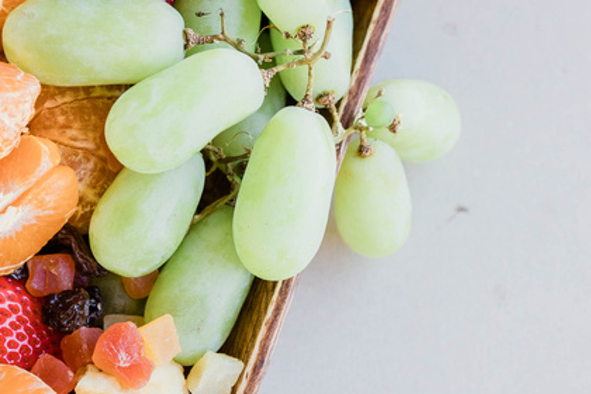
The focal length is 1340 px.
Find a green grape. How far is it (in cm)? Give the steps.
Position in the image: (93, 38)
Opposite edges: (2, 38), (182, 38)
Apparent size = 182 − 2 = 180 px
Physical size ≈ 4.3 cm
Distance from the camera = focal length × physical size / apparent size = 1340 × 4.3 / 180 = 32.0 cm
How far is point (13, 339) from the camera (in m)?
0.322
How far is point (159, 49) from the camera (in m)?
0.317
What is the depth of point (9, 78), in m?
0.314
